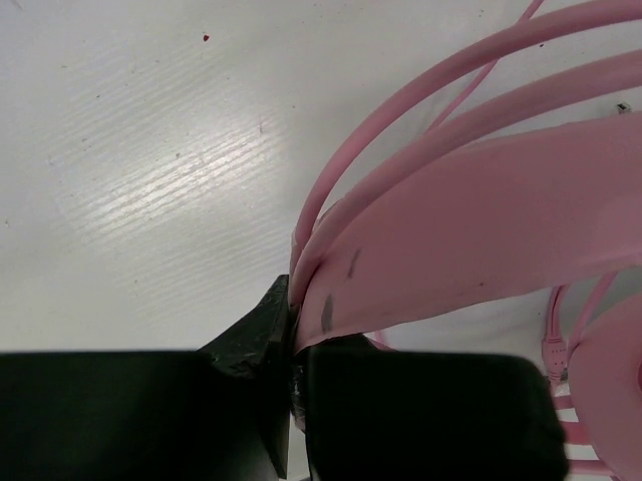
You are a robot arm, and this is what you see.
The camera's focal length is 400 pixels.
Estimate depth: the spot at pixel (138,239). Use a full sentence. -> The spot at pixel (138,239) appears at a camera distance of 26 centimeters.
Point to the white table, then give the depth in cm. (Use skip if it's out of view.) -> (150,170), 25 centimeters
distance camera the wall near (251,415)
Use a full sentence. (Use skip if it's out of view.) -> skip
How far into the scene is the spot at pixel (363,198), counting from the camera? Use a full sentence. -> From the lens, the spot at pixel (363,198) is about 10 centimeters away.
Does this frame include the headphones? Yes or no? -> Yes.
